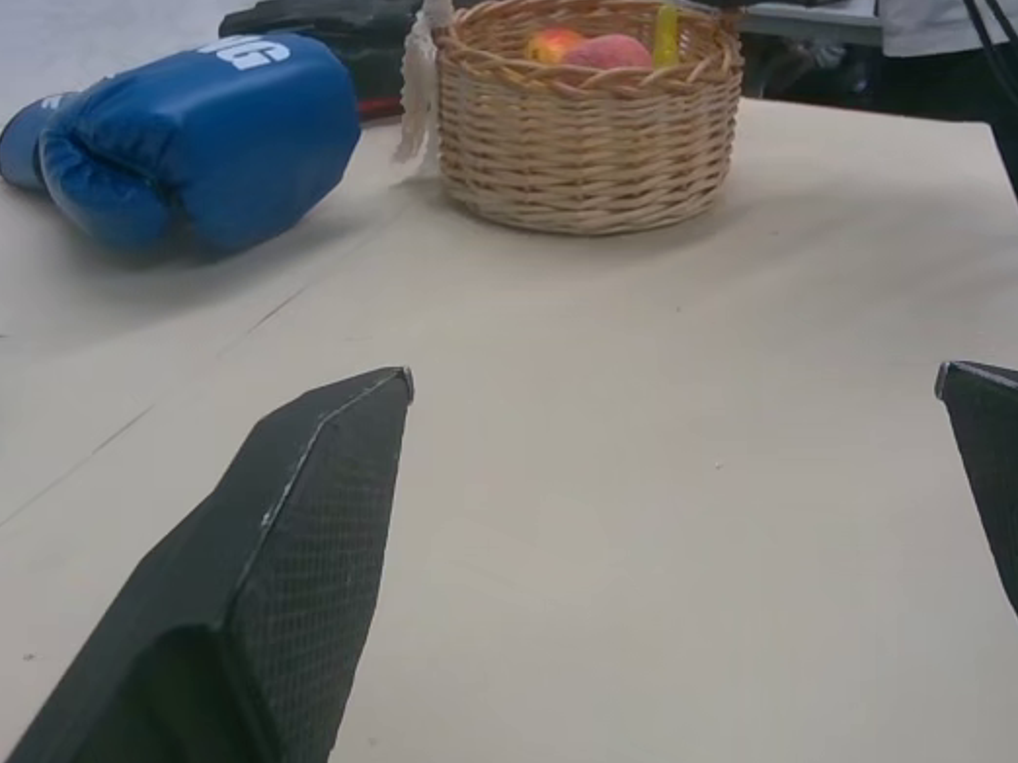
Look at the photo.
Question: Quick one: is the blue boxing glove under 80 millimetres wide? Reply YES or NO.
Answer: NO

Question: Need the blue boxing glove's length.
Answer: 161 millimetres

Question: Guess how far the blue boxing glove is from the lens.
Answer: 380 millimetres

